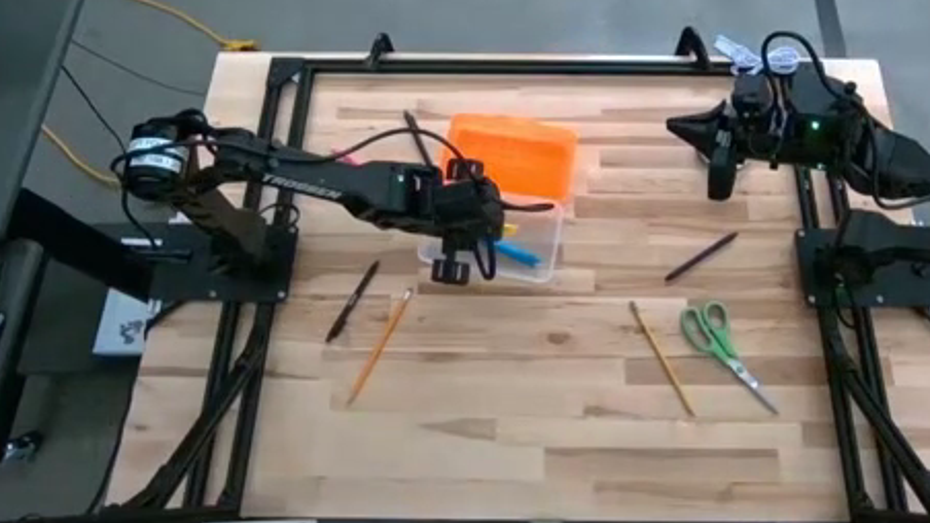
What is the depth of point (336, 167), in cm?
75.0
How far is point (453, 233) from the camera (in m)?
0.891
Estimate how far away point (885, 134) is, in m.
0.754
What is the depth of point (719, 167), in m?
0.761
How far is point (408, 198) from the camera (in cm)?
79.2
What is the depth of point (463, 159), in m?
0.952
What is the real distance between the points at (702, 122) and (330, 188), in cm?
46.9
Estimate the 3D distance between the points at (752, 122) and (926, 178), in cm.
19.9
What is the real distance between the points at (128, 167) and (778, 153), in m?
0.722
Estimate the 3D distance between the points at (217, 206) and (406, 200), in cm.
24.0
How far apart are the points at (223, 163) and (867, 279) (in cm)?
84.8
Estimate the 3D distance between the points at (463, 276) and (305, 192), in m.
0.274
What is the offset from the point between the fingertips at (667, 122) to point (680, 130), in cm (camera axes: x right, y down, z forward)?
1.4, 1.2, -1.2
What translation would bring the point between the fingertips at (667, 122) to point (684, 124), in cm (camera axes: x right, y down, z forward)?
1.7, 0.4, -2.1
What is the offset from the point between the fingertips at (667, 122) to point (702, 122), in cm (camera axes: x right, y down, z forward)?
4.2, 0.1, -1.7
